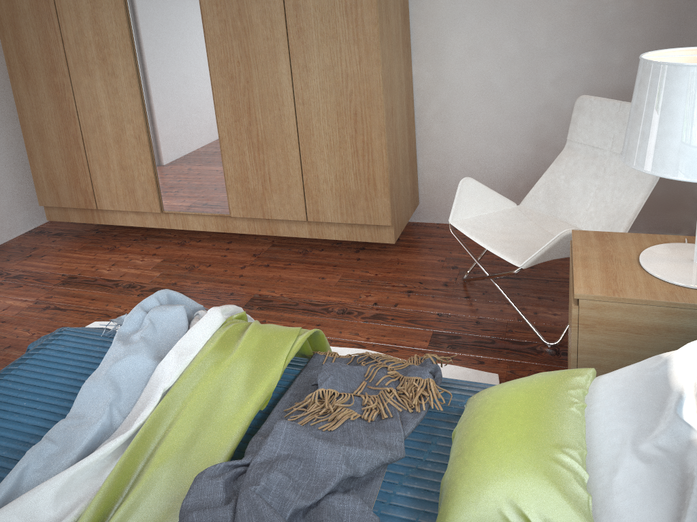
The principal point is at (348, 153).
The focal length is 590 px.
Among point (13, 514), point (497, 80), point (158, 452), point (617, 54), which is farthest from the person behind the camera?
point (497, 80)

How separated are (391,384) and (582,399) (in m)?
0.47

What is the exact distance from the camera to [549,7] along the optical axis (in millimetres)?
2901

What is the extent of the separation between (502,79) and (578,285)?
165 cm

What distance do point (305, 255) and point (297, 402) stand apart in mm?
1618

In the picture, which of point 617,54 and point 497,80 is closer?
point 617,54

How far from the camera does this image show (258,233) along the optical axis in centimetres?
315

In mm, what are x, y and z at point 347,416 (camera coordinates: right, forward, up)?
(-2, 1352, -599)

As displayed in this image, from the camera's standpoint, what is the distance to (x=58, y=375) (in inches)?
69.4

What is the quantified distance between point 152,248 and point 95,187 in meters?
0.48

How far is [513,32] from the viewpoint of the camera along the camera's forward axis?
2.99m

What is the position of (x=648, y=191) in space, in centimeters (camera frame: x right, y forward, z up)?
(114, 225, -14)

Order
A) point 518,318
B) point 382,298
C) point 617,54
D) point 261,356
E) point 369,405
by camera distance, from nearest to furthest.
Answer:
point 369,405, point 261,356, point 518,318, point 382,298, point 617,54

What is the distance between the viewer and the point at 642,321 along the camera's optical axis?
1.53 m

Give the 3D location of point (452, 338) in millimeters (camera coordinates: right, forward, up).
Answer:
(402, 2303, -717)

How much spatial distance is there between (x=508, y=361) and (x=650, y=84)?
44.9 inches

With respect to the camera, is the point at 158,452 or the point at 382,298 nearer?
the point at 158,452

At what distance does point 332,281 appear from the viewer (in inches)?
111

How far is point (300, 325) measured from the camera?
2480 millimetres

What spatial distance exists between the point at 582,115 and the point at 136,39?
7.21ft

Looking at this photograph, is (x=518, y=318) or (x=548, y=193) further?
(x=548, y=193)

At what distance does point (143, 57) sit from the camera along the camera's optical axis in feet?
10.0

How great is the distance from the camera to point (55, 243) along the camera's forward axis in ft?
11.8
